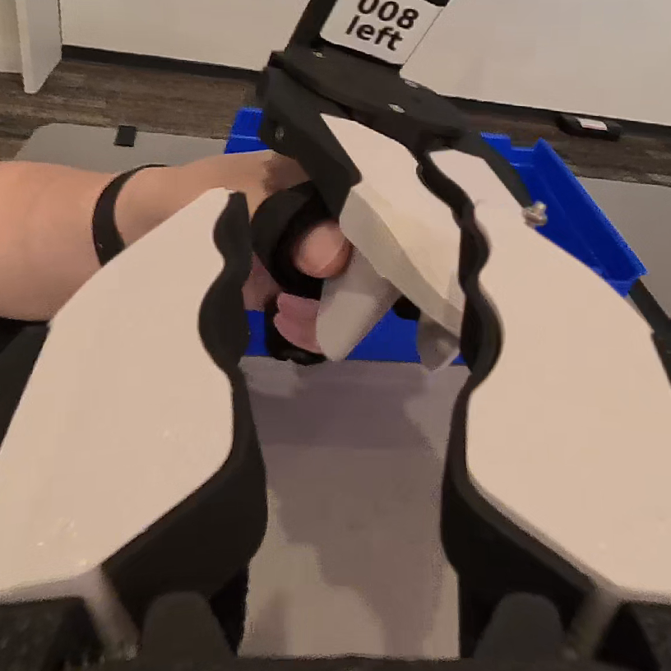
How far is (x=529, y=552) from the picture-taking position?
0.225ft

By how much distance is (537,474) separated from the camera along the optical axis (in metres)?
0.073

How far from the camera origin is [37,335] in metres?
0.091

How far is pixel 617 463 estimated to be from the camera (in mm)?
74

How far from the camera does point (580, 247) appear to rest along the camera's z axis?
50.9cm

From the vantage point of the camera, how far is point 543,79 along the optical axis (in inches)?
112.99

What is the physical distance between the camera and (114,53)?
8.782ft

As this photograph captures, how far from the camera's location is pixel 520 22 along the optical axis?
270.1 centimetres

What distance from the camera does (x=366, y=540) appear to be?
378mm
